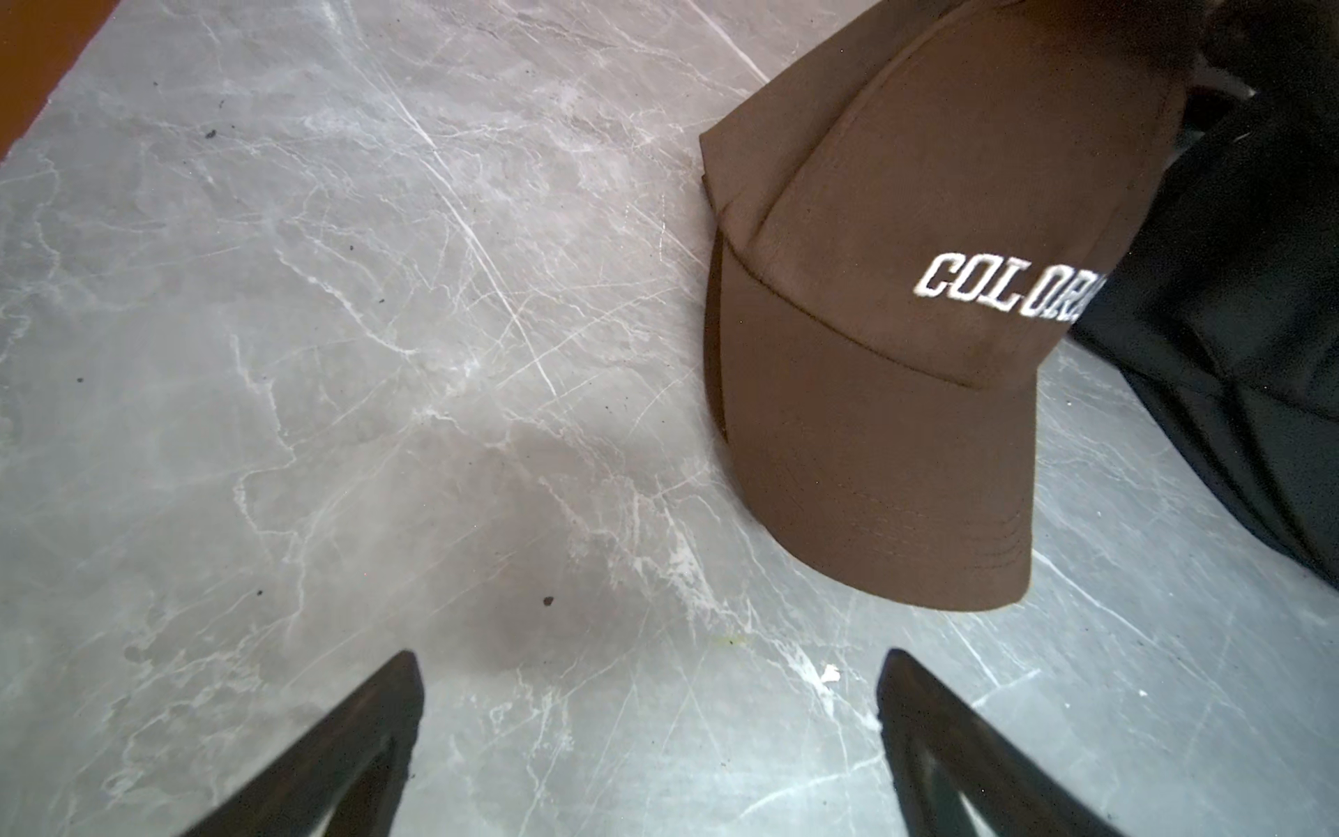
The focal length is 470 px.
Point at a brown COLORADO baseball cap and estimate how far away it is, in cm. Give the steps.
Position in the image: (904, 326)
Edge pixels: (704, 186), (1082, 312)
Span in pixels = √((1082 − 704)² + (312 − 186)²) = 398 px
Actual span ≈ 15.2 cm
Depth = focal length × actual span / span in pixels = 470 × 15.2 / 398 = 17.9 cm
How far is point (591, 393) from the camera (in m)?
0.213
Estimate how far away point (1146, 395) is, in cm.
24.2
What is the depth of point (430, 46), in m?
0.274
